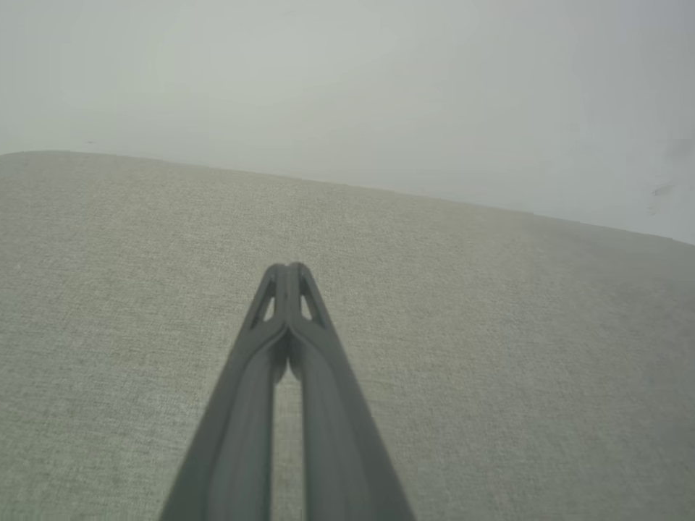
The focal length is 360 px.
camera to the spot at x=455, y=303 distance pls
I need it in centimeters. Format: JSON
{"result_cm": 30.7}
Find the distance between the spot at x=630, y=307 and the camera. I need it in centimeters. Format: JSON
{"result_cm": 36.2}
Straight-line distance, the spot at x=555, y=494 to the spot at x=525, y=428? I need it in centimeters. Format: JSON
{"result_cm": 3.6}
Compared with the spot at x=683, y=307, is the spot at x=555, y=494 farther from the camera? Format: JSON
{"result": false}
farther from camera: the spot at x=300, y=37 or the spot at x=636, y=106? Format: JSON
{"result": "spot at x=636, y=106"}
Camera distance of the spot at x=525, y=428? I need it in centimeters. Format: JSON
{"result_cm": 23.2}
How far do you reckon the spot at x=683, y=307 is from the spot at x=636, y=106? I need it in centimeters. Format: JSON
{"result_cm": 46.8}
